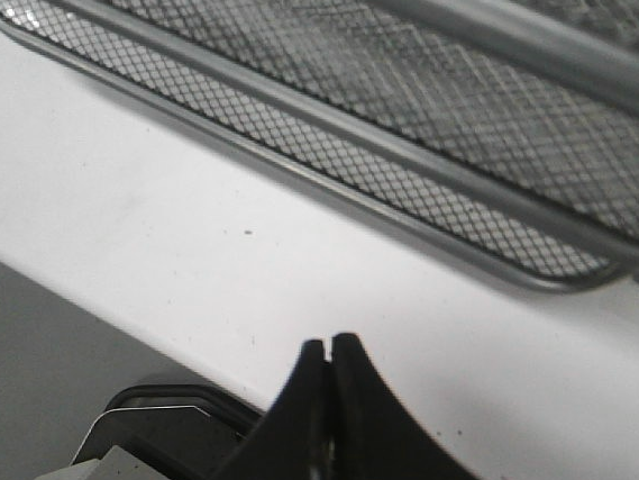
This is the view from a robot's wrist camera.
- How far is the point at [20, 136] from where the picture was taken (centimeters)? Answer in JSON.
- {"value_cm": 25.0}
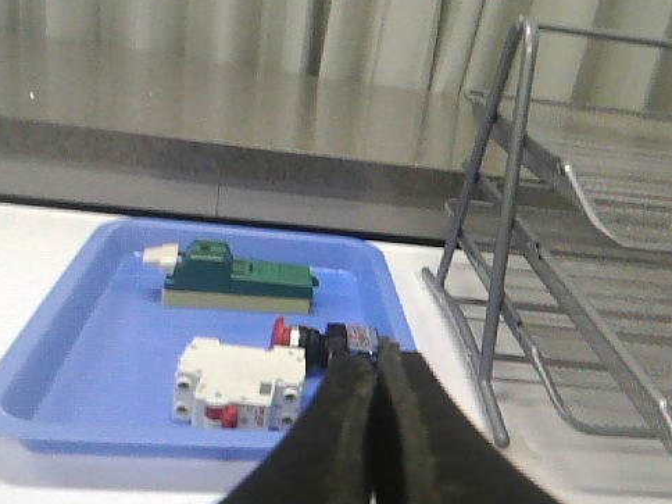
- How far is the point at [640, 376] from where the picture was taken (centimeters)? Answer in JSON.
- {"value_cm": 29.6}
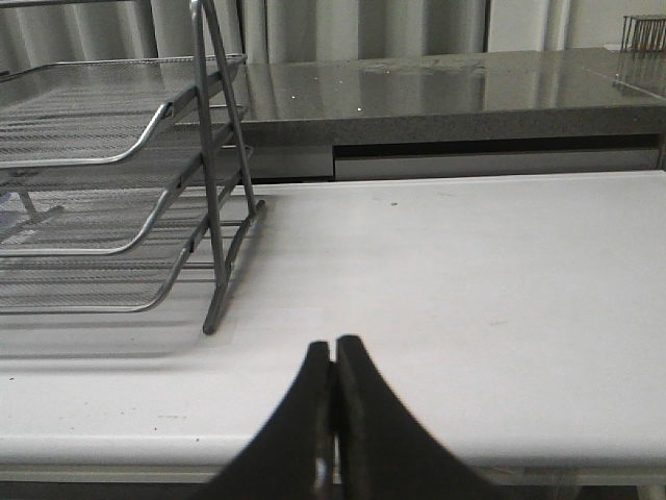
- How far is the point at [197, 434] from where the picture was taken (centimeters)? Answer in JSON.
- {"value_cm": 34.0}
